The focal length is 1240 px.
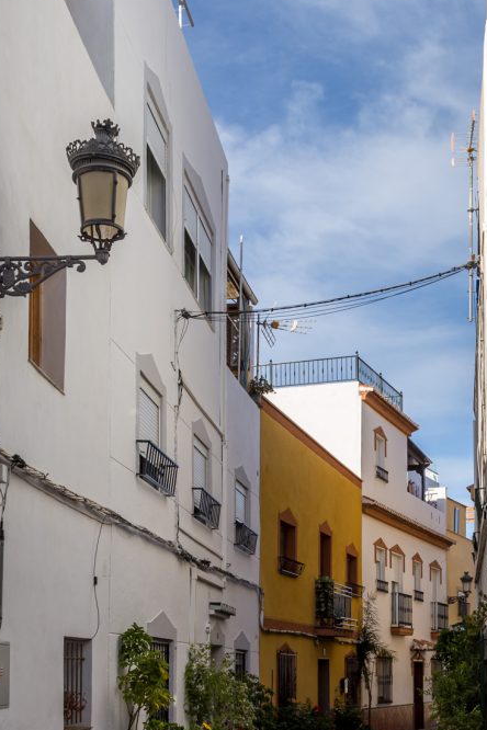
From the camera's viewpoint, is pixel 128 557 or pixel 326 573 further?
pixel 326 573

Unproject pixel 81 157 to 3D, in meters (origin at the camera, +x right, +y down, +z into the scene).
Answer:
(-1.12, -1.43, 8.66)

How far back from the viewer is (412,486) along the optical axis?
39005 mm

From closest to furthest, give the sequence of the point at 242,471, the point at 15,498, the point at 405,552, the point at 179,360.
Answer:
the point at 15,498 → the point at 179,360 → the point at 242,471 → the point at 405,552

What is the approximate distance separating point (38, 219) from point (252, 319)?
13.2 meters

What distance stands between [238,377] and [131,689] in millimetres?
9936

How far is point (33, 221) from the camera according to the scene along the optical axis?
380 inches

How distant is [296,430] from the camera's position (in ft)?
85.2

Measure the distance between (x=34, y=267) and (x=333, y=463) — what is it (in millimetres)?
20414

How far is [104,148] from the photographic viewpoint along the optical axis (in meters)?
8.60

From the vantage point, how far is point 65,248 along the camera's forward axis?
10561 mm

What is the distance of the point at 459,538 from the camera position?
46458 mm

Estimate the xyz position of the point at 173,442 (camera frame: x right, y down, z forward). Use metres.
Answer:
(-0.85, 0.95, 15.15)

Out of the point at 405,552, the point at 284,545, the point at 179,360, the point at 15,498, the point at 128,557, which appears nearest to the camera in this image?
the point at 15,498

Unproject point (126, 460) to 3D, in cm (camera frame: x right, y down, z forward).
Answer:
(-120, 99, 1274)

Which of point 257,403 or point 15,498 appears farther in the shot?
point 257,403

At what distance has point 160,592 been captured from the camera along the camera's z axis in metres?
14.3

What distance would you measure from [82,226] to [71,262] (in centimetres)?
34

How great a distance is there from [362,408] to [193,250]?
55.4 feet

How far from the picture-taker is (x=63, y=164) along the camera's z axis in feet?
34.6

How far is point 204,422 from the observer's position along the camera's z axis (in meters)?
17.6

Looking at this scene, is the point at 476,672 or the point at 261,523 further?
the point at 261,523

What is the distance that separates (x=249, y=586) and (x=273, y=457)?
345 centimetres
